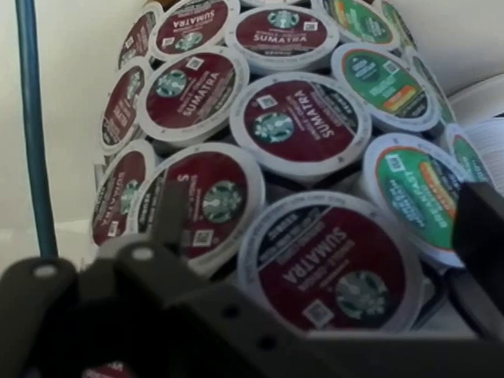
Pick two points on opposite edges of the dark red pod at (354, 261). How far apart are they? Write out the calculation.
True size ≈ 5.1 cm
Opposite edges: (238, 262), (419, 261)
Apparent size = √((419 - 238)² + (262 - 261)²) = 181 px
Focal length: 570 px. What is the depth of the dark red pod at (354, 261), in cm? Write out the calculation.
Distance = focal length × true size / apparent size = 570 × 5.1 / 181 = 16.1 cm
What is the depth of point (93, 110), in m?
0.413
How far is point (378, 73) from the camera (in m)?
0.241
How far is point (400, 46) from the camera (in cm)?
28.2
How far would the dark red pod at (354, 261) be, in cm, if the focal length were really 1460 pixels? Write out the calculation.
Distance = focal length × true size / apparent size = 1460 × 5.1 / 181 = 41.1 cm
